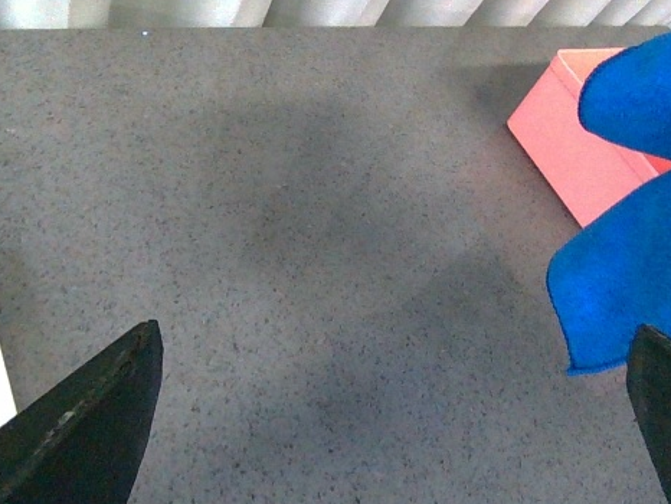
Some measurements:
For this image, determine the depth of the spot at pixel (17, 124). In centimetres, please. Reply in plain English.
The spot at pixel (17, 124) is at a depth of 40.2 centimeters.
Which one is farther, camera-wise: the spot at pixel (156, 12) or the spot at pixel (566, 143)? Reply in plain English.
Of the spot at pixel (156, 12) and the spot at pixel (566, 143), the one with the larger depth is the spot at pixel (566, 143).
quick check: the spot at pixel (568, 5) or the spot at pixel (389, 176) closer to cam? Reply in plain English.
Weighing the spot at pixel (568, 5) against the spot at pixel (389, 176) for camera distance, the nearer is the spot at pixel (389, 176).
Camera distance of the spot at pixel (285, 414)? In centimetres, please. Reply in plain English.
In camera coordinates, the spot at pixel (285, 414) has a depth of 36.8 centimeters.
Distance of the spot at pixel (497, 445) from the lens? In centimetres, please. Reply in plain English.
The distance from the camera to the spot at pixel (497, 445) is 42.0 centimeters.
